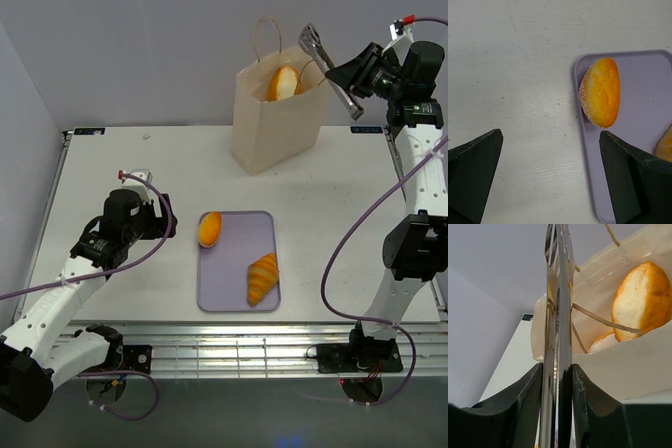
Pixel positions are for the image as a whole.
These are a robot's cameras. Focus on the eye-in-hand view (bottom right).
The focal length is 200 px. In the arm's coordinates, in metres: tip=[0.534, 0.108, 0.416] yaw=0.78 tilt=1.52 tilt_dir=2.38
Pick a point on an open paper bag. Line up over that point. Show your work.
Open paper bag: at (659, 357)
Spot straight below the gripper: (557, 367)
Gap right in the image ≈ 0.045 m
Gap up in the image ≈ 0.088 m
Image right, in the arm's axes = (cos(yaw), sin(yaw)) = (cos(0.78), sin(0.78)) = (0.711, 0.703)
Image up, in the arm's axes = (-sin(yaw), cos(yaw)) = (-0.703, 0.711)
Move = gap right × image right + gap up × image up = 0.045 × (0.711, 0.703) + 0.088 × (-0.703, 0.711) = (-0.030, 0.094) m
Target = tip + move = (0.534, 0.108) + (-0.030, 0.094) = (0.504, 0.202) m
Distance to move = √((-0.030)² + 0.094²) = 0.099 m
Already lined up (within 0.02 m)? 0.099 ≥ 0.02, so no
